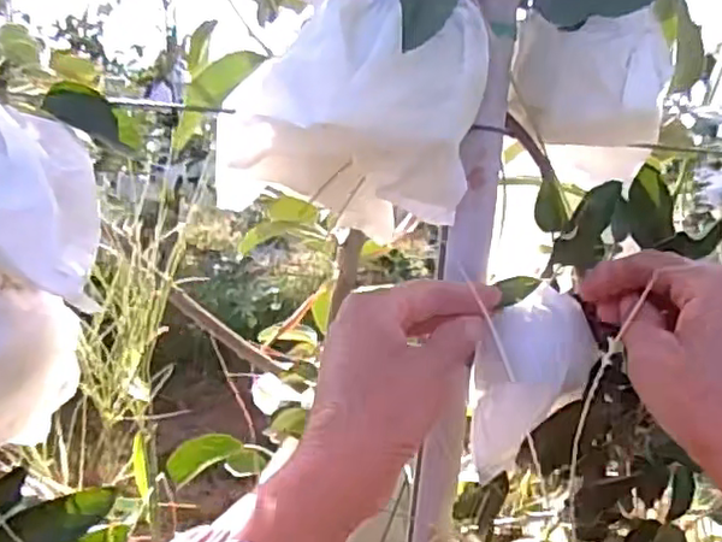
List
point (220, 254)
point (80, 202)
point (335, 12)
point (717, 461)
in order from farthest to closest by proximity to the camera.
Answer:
point (220, 254), point (80, 202), point (335, 12), point (717, 461)

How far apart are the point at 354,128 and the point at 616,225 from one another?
173 mm

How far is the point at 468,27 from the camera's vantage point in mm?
347

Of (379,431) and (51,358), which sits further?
(51,358)

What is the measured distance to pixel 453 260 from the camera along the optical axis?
418mm

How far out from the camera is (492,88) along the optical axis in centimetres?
38.9

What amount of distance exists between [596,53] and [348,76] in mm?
133

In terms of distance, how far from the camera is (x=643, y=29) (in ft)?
1.271

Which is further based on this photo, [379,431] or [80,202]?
[80,202]

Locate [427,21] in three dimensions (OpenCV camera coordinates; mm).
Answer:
(27, -99, 302)

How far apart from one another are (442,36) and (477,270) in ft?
0.431

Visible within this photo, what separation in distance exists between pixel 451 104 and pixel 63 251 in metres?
0.195

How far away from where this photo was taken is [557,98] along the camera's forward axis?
39.9 cm

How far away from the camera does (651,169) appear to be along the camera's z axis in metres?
0.478

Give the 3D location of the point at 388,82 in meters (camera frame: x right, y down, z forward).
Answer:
(0.013, -0.085, 0.343)

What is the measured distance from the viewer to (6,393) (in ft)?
1.438

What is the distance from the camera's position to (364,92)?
1.125ft

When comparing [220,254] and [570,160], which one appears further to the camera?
[220,254]

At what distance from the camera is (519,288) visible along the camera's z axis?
0.404 metres

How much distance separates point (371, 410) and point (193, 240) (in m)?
0.275

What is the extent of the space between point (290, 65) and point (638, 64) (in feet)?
0.592

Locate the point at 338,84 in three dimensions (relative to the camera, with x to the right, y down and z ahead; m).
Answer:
(-0.009, -0.083, 0.343)

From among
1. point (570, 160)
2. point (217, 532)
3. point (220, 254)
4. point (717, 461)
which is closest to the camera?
point (217, 532)
